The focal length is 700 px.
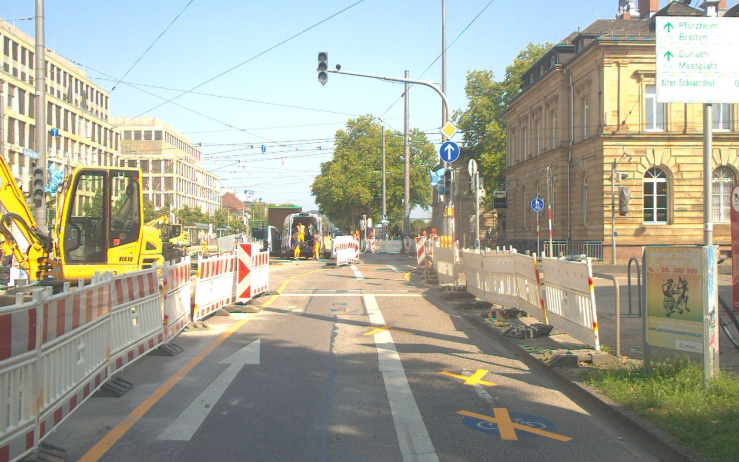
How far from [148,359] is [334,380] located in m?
2.52

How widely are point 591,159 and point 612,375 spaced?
3136 centimetres

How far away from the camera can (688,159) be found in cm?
3473

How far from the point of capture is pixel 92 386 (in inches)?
234

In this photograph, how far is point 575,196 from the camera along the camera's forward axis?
38.8 meters

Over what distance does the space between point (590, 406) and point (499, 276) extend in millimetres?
7041

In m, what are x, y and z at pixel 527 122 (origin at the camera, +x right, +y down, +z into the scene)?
(10.60, -6.96, 47.04)

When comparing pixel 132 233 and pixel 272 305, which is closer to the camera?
pixel 132 233

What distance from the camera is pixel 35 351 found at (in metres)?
4.18

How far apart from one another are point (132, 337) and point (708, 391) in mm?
5582

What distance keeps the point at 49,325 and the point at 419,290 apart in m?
13.8

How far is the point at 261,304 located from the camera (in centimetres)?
1438

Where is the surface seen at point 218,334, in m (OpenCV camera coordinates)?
(-2.20, 1.44, 10.24)

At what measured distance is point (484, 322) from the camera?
37.0 feet

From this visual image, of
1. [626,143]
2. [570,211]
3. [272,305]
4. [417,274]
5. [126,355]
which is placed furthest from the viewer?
[570,211]

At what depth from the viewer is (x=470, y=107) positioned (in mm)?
79549

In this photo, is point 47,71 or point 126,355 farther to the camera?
point 47,71

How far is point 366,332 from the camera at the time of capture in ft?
35.0

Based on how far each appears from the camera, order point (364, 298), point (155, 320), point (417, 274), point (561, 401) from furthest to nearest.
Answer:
1. point (417, 274)
2. point (364, 298)
3. point (155, 320)
4. point (561, 401)

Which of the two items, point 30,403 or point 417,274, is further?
point 417,274

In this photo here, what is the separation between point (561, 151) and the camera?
39.8m

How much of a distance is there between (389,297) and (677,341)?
10.7 metres

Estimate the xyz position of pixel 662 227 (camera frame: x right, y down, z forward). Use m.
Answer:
(14.45, -0.15, 34.63)
